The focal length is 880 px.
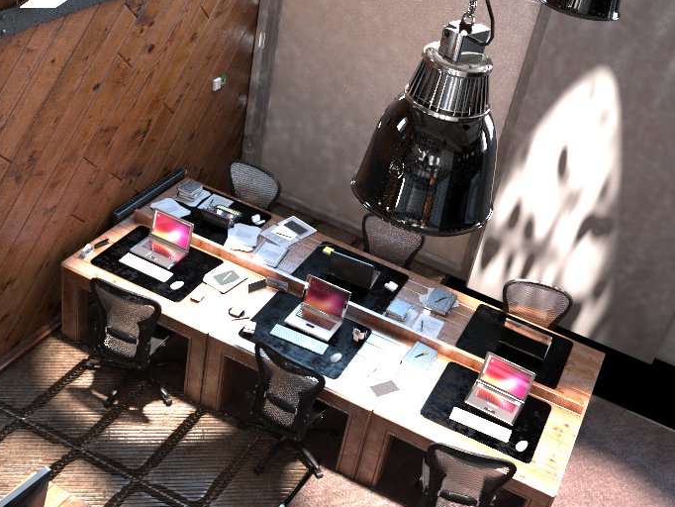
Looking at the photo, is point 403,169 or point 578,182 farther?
point 578,182

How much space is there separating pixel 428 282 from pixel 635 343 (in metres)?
2.16

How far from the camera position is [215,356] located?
6.71 meters

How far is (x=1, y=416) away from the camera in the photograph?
6.63 metres

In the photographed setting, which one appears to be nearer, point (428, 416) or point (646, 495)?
point (428, 416)

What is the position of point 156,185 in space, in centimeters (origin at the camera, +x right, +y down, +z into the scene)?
(-163, -61, 798)

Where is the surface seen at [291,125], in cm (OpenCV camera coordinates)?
(-48, -133, 912)

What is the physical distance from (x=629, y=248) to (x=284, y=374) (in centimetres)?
347

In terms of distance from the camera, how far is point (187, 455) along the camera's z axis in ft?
21.7

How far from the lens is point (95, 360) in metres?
7.12

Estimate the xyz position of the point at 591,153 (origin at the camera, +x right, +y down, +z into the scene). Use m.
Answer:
(2.19, -0.86, 7.47)

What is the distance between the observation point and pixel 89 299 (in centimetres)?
773

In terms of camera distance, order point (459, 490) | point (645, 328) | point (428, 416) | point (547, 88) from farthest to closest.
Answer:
point (645, 328) → point (547, 88) → point (428, 416) → point (459, 490)

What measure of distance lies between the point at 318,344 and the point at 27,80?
109 inches

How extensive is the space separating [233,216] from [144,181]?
876 mm

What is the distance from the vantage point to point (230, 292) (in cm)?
704

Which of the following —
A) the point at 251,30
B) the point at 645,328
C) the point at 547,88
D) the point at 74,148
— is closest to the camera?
the point at 74,148

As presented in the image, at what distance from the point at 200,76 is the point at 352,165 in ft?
6.08

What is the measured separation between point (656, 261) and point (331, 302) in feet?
9.84

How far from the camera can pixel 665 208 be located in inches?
291

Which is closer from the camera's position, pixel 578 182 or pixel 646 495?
pixel 646 495

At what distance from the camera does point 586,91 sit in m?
7.23

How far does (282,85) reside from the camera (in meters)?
8.94
